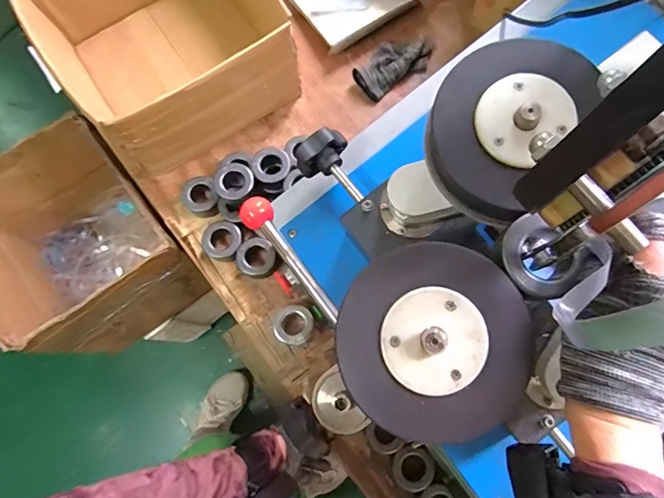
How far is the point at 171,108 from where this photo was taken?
63.8 centimetres

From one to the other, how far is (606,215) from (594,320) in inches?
2.67

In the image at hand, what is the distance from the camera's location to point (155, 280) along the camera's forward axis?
823 millimetres

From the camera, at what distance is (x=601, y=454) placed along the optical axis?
23.1cm

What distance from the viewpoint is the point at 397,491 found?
0.653 m

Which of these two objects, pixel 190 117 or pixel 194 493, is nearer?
pixel 194 493

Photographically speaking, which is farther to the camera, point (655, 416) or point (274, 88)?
point (274, 88)

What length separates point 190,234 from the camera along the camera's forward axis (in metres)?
0.760

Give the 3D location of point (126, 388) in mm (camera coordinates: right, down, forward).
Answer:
(-594, 405, 1339)

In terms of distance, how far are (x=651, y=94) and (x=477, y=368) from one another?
0.186 metres

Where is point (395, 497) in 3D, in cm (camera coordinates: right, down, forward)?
(9.6, 36.9, 64.7)

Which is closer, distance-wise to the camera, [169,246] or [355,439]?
[355,439]

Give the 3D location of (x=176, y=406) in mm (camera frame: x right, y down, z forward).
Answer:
(-445, 457, 1319)

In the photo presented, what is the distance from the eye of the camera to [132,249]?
3.199 ft

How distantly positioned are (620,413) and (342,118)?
2.238 feet

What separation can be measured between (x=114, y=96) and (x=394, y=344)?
0.876m

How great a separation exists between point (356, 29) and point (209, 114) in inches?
12.34

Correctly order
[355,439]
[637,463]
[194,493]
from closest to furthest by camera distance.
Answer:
1. [637,463]
2. [194,493]
3. [355,439]

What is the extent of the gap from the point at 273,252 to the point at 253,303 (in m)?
0.093

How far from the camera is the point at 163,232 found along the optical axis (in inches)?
30.25

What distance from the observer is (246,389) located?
4.198 ft

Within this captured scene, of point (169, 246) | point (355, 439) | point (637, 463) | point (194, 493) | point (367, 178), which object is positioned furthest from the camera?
point (169, 246)

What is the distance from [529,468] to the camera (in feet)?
0.901
